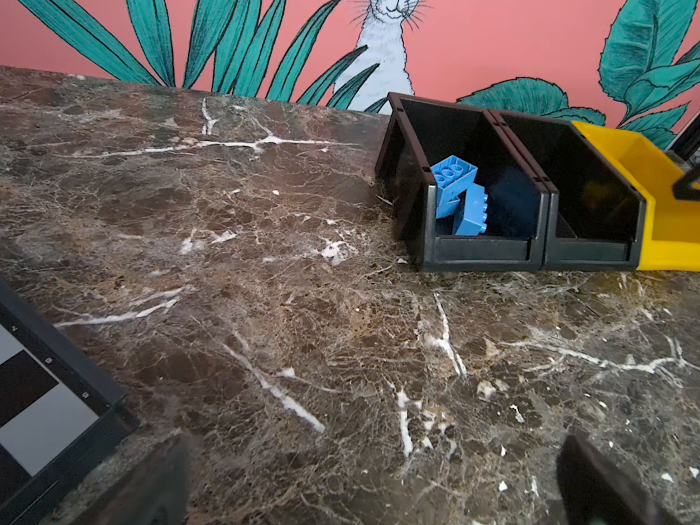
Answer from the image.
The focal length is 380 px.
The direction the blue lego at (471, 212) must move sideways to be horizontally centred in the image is left.
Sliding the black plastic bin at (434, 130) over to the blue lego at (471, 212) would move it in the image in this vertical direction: down.
